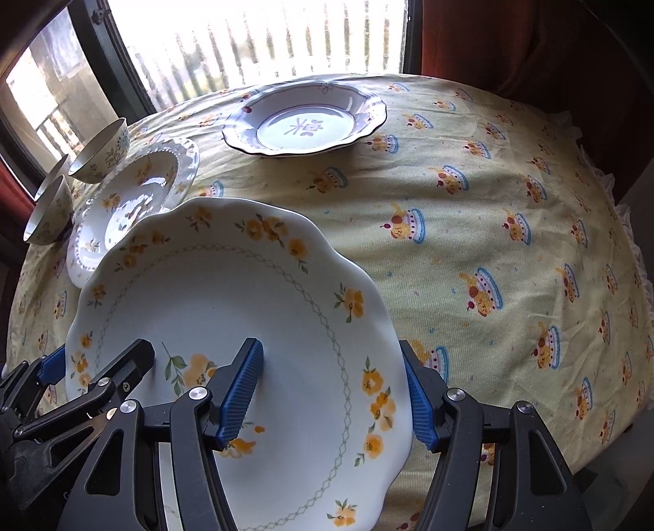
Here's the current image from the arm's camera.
Comparing the surface at column 464, row 202 and the surface at column 259, row 474, the smaller distance from the camera belongs to the surface at column 259, row 474.
The estimated distance from the surface at column 259, row 474 to the surface at column 228, row 217 is 0.136 m.
The distance of the surface at column 241, row 112 from the surface at column 464, row 202 is about 0.258 m.
From where the picture was taken, the surface at column 299, row 237 is about 0.112 m away.
For the surface at column 241, row 112 versus the surface at column 228, row 217, the deeper object is the surface at column 241, row 112.
A straight line from the surface at column 299, row 237 to the surface at column 268, row 469 would be 0.117 m long.
